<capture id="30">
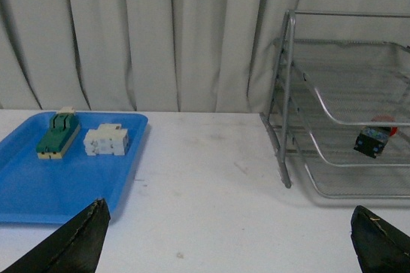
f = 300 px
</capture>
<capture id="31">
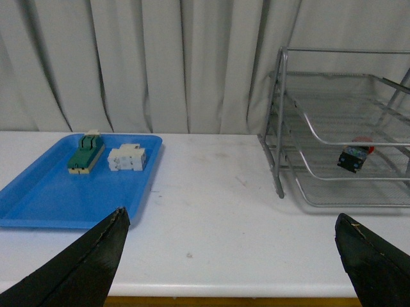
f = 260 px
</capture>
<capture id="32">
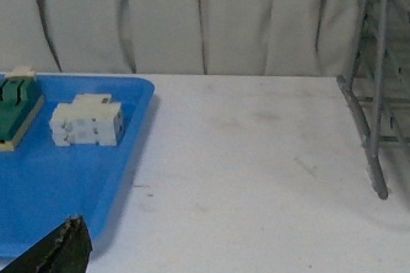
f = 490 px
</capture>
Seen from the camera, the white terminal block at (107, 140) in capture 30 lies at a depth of 57.7 centimetres.
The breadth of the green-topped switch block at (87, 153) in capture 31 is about 5.4 centimetres.
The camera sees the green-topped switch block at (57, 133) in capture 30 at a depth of 60.1 centimetres.
